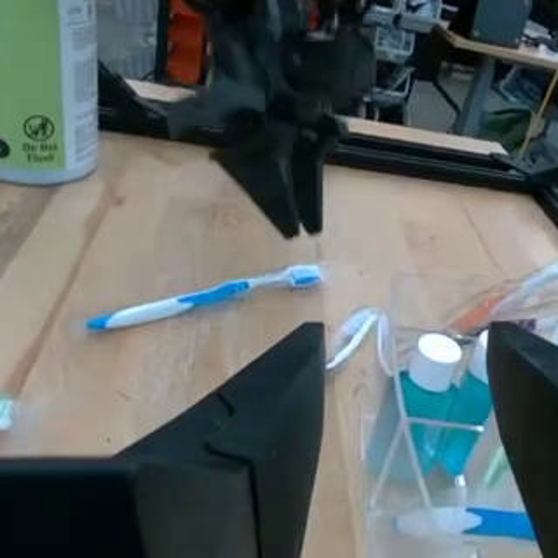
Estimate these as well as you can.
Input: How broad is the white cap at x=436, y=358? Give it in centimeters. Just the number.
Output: 2.1
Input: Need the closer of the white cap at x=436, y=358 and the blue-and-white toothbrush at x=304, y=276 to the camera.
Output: white cap
